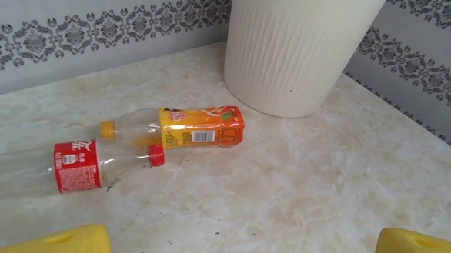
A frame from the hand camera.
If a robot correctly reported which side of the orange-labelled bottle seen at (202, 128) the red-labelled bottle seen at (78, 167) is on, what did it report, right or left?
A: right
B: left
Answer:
B: left
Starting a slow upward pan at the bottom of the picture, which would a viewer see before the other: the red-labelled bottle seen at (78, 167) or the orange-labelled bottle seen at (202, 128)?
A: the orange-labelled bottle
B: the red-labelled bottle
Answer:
B: the red-labelled bottle
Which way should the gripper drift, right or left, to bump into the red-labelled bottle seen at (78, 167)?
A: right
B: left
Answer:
B: left
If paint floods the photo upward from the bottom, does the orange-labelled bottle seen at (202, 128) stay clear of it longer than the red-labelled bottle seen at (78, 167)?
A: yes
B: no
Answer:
A: yes
